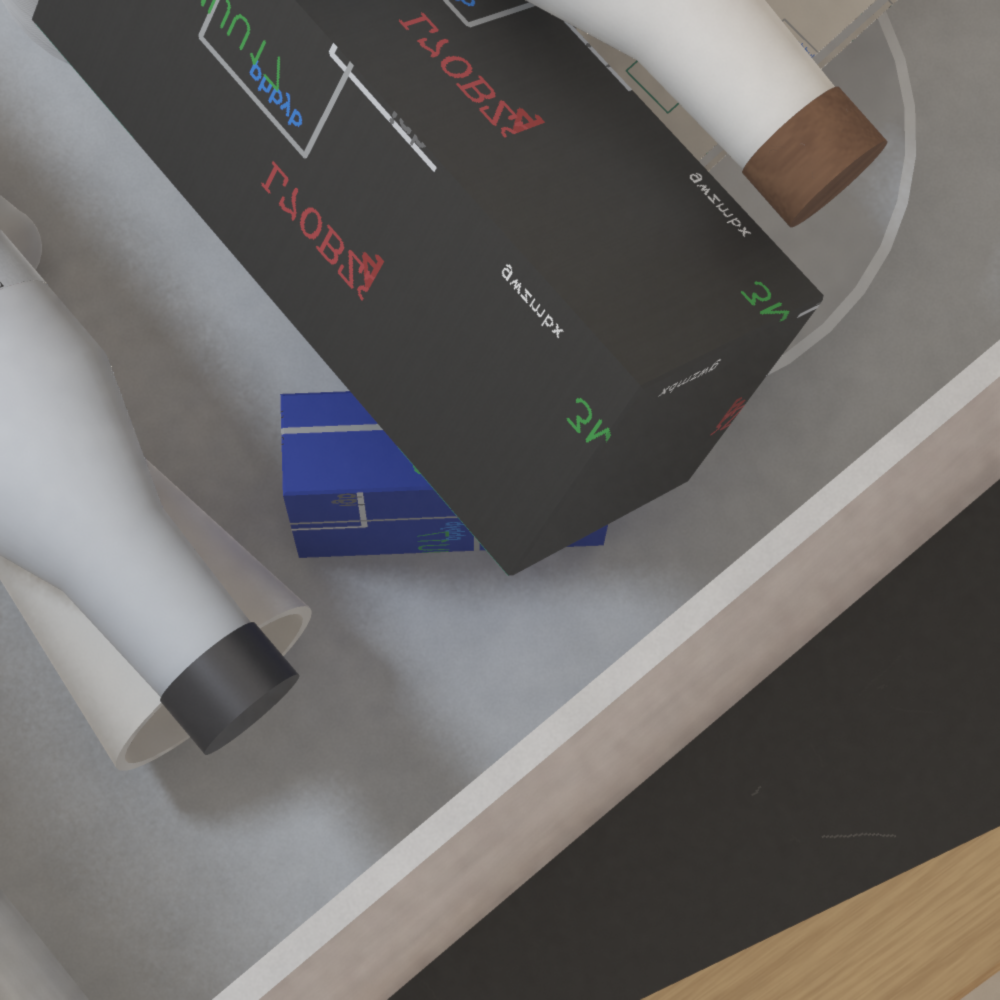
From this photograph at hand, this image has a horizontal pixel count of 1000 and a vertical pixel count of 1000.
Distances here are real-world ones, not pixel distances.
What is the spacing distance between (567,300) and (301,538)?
0.521 feet

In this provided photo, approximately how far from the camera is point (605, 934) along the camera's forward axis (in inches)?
28.69

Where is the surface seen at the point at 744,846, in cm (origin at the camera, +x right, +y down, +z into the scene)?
(6.7, 9.4, 73.5)

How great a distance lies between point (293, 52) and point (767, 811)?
0.251 meters

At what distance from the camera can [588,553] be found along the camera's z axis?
0.752m

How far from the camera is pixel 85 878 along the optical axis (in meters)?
0.728

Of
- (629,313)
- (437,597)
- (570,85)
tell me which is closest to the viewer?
(629,313)

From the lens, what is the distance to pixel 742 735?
0.743 metres

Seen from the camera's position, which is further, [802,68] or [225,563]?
[225,563]

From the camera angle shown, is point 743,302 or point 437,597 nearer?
point 743,302

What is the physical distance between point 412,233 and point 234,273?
0.161 m

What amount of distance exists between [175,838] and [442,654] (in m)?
0.088

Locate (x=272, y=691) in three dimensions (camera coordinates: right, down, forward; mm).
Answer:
(-55, 46, 650)

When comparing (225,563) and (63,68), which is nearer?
(225,563)

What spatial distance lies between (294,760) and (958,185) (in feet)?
0.830

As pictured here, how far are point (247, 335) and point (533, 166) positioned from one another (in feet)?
0.560

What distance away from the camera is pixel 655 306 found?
23.86 inches

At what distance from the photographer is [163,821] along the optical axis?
73.2cm

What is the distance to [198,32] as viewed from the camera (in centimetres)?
64.7

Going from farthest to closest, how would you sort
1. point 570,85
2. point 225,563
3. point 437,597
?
point 437,597
point 225,563
point 570,85

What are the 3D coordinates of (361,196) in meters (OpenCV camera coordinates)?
(-0.032, -0.071, 0.628)

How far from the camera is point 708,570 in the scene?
2.465 ft

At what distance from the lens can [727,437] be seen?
0.761 metres
